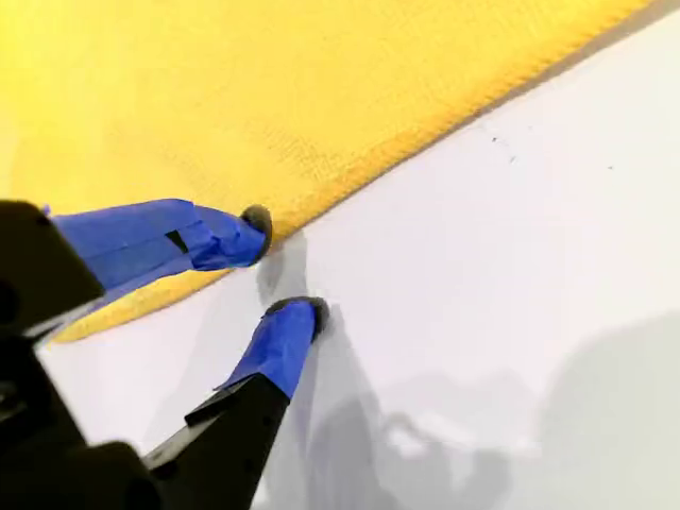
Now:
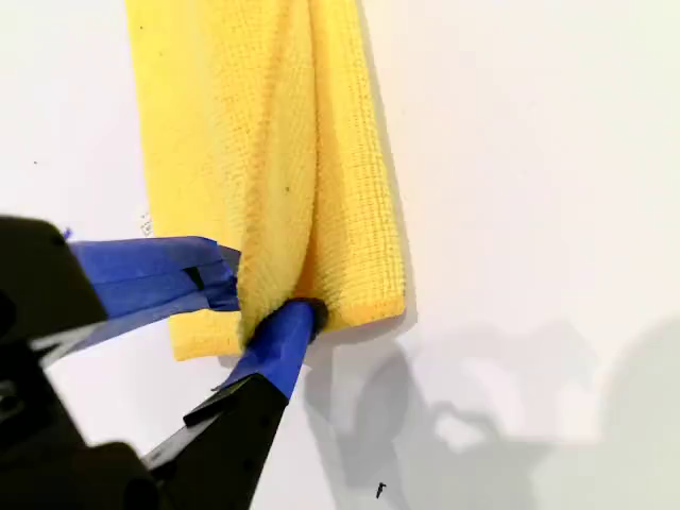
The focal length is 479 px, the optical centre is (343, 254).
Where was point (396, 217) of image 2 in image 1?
hidden
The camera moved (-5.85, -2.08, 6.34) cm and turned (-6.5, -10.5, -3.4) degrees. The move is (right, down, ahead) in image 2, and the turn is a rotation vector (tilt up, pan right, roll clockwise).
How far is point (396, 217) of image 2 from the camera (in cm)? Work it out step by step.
In image 1: hidden, so can't triangulate
Depth by eye ≈ 15.0 cm
